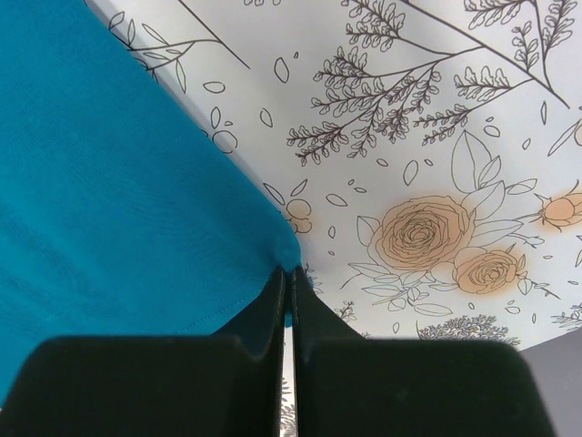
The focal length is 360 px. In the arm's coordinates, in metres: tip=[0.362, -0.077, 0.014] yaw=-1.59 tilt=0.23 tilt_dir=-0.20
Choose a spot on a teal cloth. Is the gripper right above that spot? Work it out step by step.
Teal cloth: pixel (136, 232)
Going straight down, the gripper lands at: (288, 268)
Error right in the image: about -0.056 m
Error up in the image: about 0.022 m
Image right, in the arm's axes = (cos(yaw), sin(yaw)) = (cos(-1.59), sin(-1.59)) = (-0.019, -1.000)
Image up, in the arm's axes = (-sin(yaw), cos(yaw)) = (1.000, -0.019)
Move = error right * image right + error up * image up = -0.056 * (-0.019, -1.000) + 0.022 * (1.000, -0.019) = (0.023, 0.056) m
Target = tip + move = (0.362, -0.077) + (0.023, 0.056) = (0.385, -0.021) m
Length of the move = sqrt(0.023^2 + 0.056^2) = 0.061 m
Lined up (within 0.02 m)? 0.061 >= 0.02, so no
